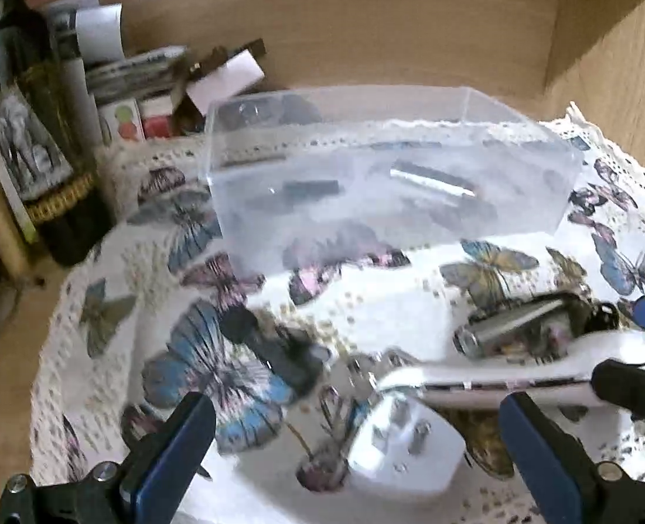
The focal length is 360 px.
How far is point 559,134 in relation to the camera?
1.322ft

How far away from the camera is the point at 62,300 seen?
216 mm

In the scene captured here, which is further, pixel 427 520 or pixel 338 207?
pixel 338 207

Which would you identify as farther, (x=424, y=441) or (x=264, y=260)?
(x=264, y=260)

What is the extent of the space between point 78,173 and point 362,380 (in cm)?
25.0

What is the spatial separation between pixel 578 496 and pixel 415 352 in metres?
0.126

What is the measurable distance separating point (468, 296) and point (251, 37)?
354mm

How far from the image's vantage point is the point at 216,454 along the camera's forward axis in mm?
136

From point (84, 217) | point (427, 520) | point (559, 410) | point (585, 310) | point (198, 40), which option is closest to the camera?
point (427, 520)

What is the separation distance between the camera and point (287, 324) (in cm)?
19.1

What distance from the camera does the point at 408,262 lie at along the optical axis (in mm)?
226

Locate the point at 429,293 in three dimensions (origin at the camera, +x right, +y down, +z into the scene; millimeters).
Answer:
(62, 18, 204)

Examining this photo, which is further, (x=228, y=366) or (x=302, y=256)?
(x=302, y=256)

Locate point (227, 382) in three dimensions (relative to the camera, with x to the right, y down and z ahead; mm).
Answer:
(-47, 58, 165)

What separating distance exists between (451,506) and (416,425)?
0.041m

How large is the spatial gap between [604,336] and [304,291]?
0.163 m

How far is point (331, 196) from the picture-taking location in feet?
0.631

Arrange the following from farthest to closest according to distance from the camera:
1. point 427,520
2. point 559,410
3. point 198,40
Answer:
point 198,40 > point 559,410 > point 427,520

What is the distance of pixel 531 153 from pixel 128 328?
0.273 meters

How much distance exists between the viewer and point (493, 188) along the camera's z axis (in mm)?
214

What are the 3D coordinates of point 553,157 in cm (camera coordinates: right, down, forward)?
(15.5, -7.7, 20.3)

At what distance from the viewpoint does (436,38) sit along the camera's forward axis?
38.4 cm

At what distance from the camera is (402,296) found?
20.3cm
